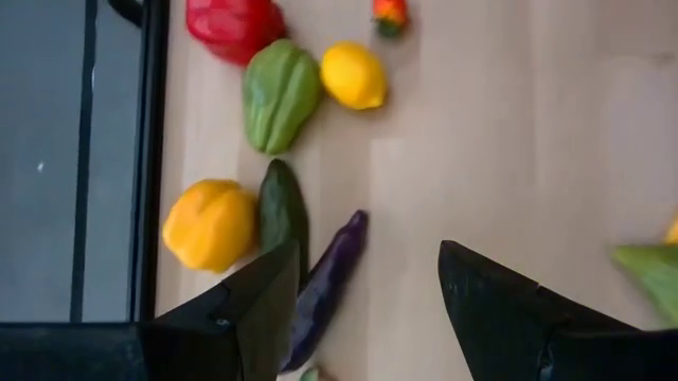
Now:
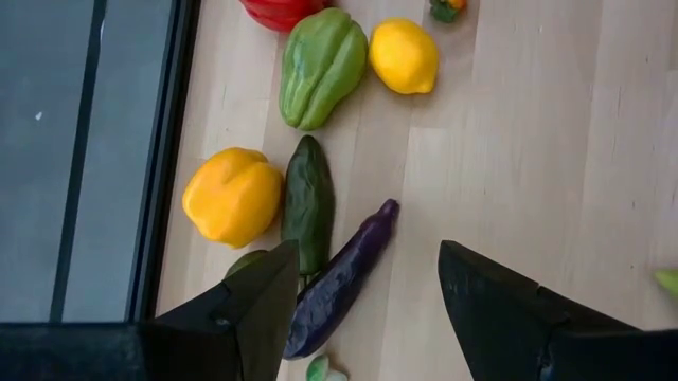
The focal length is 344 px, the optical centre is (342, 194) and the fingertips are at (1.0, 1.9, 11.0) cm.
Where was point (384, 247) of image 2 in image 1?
[358, 255]
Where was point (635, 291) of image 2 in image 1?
[597, 270]
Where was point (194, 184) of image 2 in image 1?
[172, 218]
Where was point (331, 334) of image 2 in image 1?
[317, 346]
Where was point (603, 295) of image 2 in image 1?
[567, 277]
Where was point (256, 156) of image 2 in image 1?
[228, 184]
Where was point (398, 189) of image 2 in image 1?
[366, 200]
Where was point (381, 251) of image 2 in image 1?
[356, 259]
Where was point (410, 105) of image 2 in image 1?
[368, 118]
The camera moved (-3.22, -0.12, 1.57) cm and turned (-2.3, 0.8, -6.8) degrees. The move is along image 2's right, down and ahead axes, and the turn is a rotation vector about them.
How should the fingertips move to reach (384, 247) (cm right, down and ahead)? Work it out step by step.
Match in image 1: (358, 255)
Lens distortion: small
With the camera's turn undone = (358, 255) rotated by (2.3, -0.8, 6.8) degrees = (347, 242)
Shift in x = 347 - 384 = -37 px
Pixels from centre = 347 - 342 = 5 px
Depth = (focal length * move right - pixels from centre * move ahead) / shift = (344 * (-3.22) - 5 * 1.57) / (-37) = (-1107.68 - 7.85) / (-37) = -1115.53 / (-37) = 30.1 cm
Right of the camera = (x - centre x) * depth / focal length = (384 - 342) * 30.1 / 344 = 3.7 cm
Down from the camera = (y - centre y) * depth / focal length = (247 - 194) * 30.1 / 344 = 4.6 cm
From the fingertips = (right, down, depth) - fingertips = (3.7, 4.6, 30.1) - (1.0, 1.9, 11.0) = (2.7, 2.7, 19.1) cm
Between the fingers? no
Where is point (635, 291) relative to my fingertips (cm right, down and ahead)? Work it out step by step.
Match in image 1: (597, 270)
Lens distortion: small
With the camera's turn undone = (597, 270) rotated by (2.3, -0.8, 6.8) degrees = (578, 284)
Shift in x = 578 - 635 = -57 px
Pixels from centre = 578 - 342 = 236 px
Depth = (focal length * move right - pixels from centre * move ahead) / shift = (344 * (-3.22) - 236 * 1.57) / (-57) = (-1107.68 - 370.52) / (-57) = -1478.2 / (-57) = 25.9 cm
Right of the camera ≈ 22.4 cm
Down from the camera ≈ 7.5 cm
From the fingertips = (right, down, depth) - fingertips = (22.4, 7.5, 25.9) - (1.0, 1.9, 11.0) = (21.4, 5.6, 14.9) cm
Between the fingers? no
